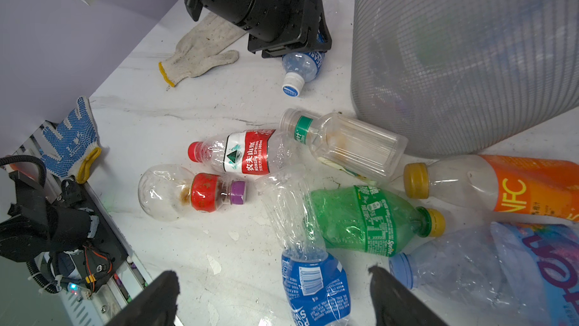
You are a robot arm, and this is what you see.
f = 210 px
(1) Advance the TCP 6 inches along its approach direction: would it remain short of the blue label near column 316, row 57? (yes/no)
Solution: Yes.
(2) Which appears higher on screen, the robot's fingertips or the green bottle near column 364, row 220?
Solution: The green bottle near column 364, row 220.
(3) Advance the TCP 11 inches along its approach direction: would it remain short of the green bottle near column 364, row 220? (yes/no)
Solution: No.
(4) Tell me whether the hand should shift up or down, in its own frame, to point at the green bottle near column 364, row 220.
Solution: Down.
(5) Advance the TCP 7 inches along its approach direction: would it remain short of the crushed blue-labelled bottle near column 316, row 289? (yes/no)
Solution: No.
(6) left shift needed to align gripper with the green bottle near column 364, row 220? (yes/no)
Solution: No.
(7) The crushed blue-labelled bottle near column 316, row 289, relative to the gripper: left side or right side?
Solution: Right.
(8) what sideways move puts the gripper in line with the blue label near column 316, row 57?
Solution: Right 2.8 inches.
